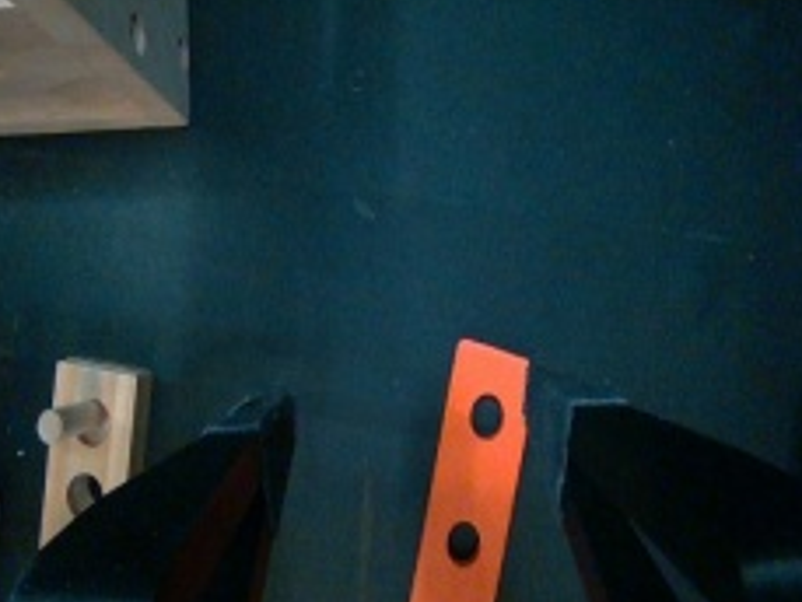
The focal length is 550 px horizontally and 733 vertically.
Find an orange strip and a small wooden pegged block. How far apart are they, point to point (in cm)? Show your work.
Orange strip: at (478, 477), depth: about 19.2 cm
Small wooden pegged block: at (92, 432), depth: about 18.8 cm
Difference in the image plane: about 13.3 cm
Depth difference = 19.2 - 18.8 = 0.4 cm
Total distance = sqrt(difference in the image plane^2 + depth difference^2) = sqrt(13.3^2 + 0.4^2) = 13.3 cm
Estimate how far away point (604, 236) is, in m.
0.188
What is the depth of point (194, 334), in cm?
20.0
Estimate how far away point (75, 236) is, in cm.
20.3
